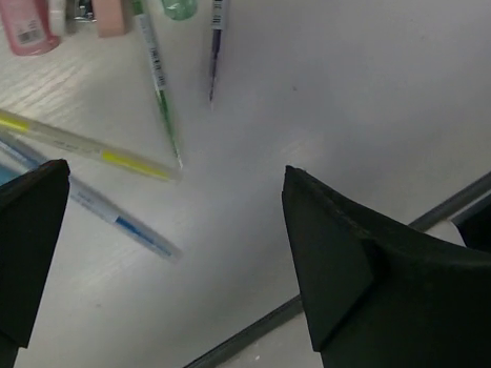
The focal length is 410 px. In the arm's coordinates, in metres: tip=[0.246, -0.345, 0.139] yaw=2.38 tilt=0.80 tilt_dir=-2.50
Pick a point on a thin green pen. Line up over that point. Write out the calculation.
Thin green pen: at (143, 23)
Spot straight below the gripper: (149, 135)
Error right in the picture ≈ -0.004 m
Error up in the picture ≈ 0.071 m
Picture right, in the arm's axes = (cos(yaw), sin(yaw)) = (cos(2.38), sin(2.38)) = (-0.724, 0.690)
Picture up, in the arm's axes = (-sin(yaw), cos(yaw)) = (-0.690, -0.724)
Move = error right · picture right + error up · picture up = -0.004 · (-0.724, 0.690) + 0.071 · (-0.690, -0.724) = (-0.046, -0.054) m
New position = tip + move = (0.246, -0.345) + (-0.046, -0.054) = (0.200, -0.399) m
Distance to move = √((-0.046)² + (-0.054)²) = 0.071 m
Already lined up (within 0.02 m)? 0.071 ≥ 0.02, so no
